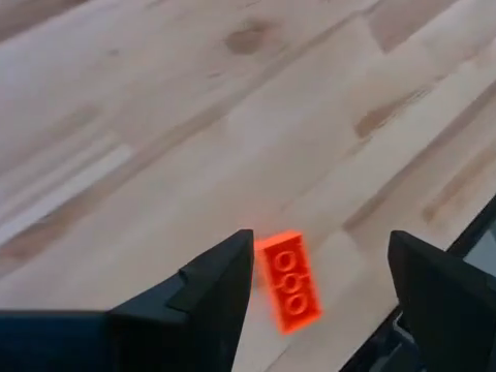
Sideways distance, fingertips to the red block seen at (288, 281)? Should be 1.6 centimetres to the left.
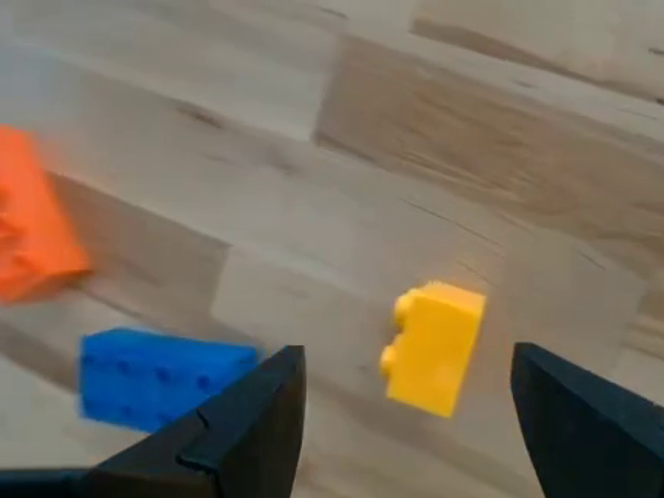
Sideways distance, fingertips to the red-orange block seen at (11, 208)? Should be 14.6 centimetres to the left.
